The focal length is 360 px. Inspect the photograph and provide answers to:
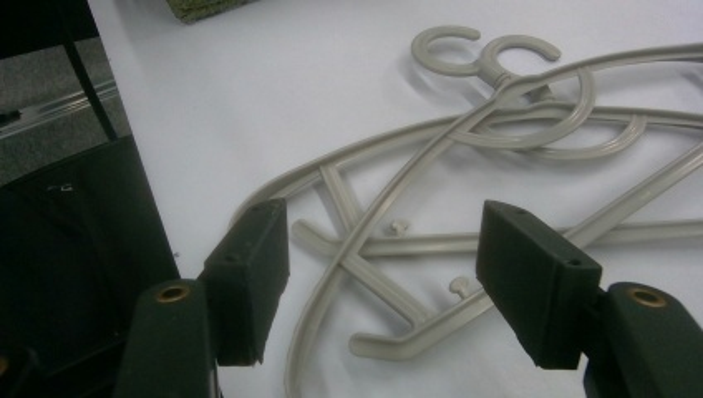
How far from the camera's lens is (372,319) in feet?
0.616

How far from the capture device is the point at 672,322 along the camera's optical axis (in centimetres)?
6.0

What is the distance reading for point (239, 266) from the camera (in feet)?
0.226

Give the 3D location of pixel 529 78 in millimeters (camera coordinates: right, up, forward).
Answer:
(124, 83, 248)

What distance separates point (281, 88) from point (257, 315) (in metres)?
0.232

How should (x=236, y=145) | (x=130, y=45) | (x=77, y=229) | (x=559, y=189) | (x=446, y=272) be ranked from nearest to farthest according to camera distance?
1. (x=446, y=272)
2. (x=559, y=189)
3. (x=236, y=145)
4. (x=77, y=229)
5. (x=130, y=45)

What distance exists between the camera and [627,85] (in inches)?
10.62

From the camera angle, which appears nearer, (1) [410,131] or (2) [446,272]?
(2) [446,272]

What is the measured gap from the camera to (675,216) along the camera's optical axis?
21.4 centimetres

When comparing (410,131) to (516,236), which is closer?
(516,236)

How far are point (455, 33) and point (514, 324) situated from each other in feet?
0.899

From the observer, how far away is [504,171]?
233mm

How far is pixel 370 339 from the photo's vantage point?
16.9cm

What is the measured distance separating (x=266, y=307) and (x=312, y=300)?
98 millimetres

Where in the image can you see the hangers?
(498, 125)

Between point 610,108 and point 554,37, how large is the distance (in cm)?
9.2

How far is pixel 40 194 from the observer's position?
313 millimetres

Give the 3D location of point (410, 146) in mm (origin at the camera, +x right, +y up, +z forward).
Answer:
(40, 35, 245)
